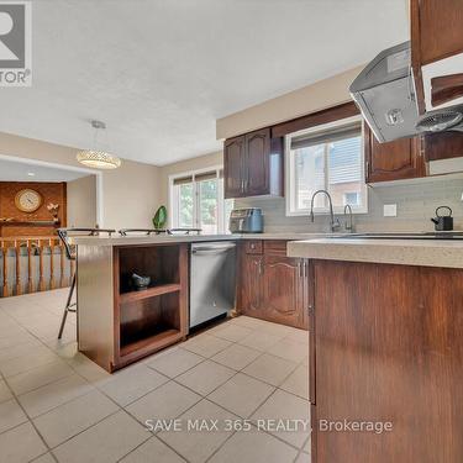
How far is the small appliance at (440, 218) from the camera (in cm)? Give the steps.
Opposite edges: (442, 205), (441, 231)
Physical span ~ 21.6 cm
Span in the image = sqrt((442 - 441)**2 + (231 - 205)**2) = 26 px
Focal length ~ 240 px
Depth = focal length * physical span / span in the image = 240 * 21.6 / 26 = 199.4 cm
